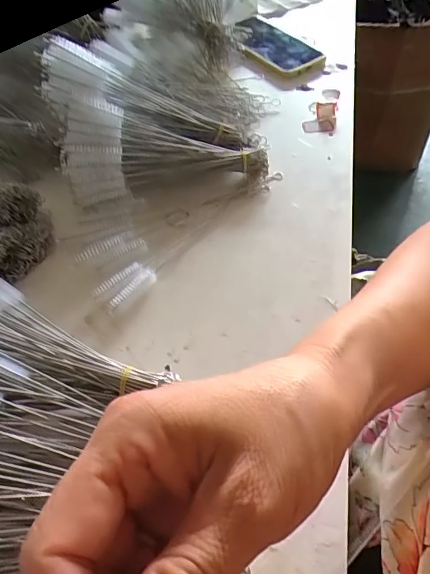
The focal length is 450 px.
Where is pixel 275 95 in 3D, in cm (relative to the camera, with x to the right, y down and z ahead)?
(7.6, -23.9, 56.3)

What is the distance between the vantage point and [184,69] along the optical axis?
583 mm

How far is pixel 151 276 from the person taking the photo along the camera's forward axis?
396mm

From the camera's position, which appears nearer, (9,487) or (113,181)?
(9,487)

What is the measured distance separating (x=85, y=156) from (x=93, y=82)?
6.9cm

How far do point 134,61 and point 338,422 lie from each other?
0.52m

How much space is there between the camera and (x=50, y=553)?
0.11 metres

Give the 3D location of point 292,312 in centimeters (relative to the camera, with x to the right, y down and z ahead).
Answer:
(6.6, 2.2, 38.6)

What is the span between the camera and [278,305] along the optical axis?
390mm

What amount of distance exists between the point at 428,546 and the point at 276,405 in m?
0.15

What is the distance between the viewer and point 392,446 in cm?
28.0

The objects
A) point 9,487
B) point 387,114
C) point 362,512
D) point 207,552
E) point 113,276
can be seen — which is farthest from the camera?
point 387,114

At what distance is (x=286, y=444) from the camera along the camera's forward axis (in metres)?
0.13

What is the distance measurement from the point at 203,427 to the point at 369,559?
0.23 metres

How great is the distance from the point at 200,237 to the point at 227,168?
84 millimetres

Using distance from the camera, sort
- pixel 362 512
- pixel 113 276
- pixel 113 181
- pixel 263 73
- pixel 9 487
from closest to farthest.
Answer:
pixel 9 487 < pixel 362 512 < pixel 113 276 < pixel 113 181 < pixel 263 73

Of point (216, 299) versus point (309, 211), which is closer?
point (216, 299)

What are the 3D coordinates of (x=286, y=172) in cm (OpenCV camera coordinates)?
(7.7, -12.4, 48.7)

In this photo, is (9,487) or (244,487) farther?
(9,487)

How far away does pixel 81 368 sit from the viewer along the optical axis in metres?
0.32

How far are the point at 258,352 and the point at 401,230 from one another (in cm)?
148.9

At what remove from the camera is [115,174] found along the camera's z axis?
17.12 inches

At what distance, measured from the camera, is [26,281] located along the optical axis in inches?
16.12
